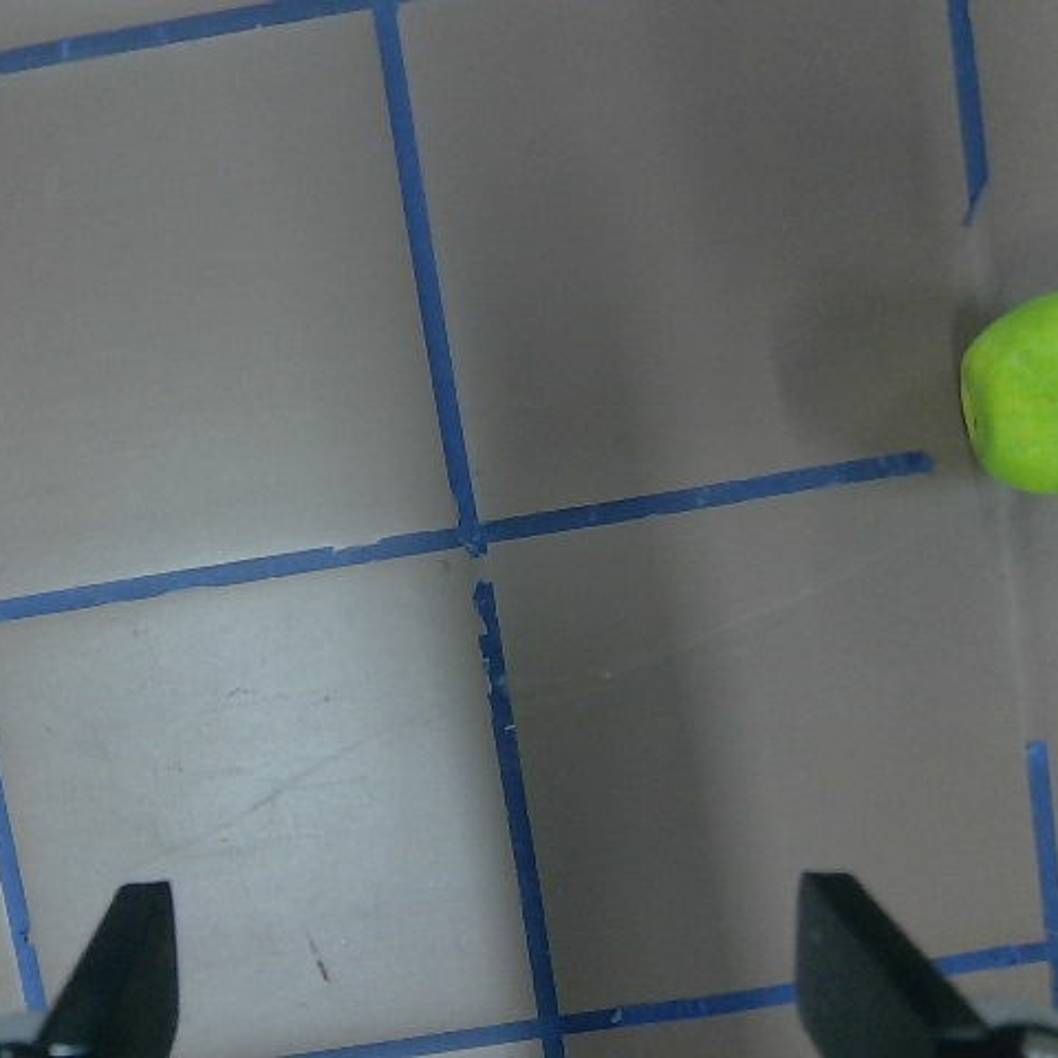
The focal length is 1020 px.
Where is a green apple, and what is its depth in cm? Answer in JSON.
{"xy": [1034, 364], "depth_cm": 40.0}
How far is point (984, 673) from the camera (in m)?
0.465
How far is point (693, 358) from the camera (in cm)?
45.3
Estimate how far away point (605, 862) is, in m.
0.477
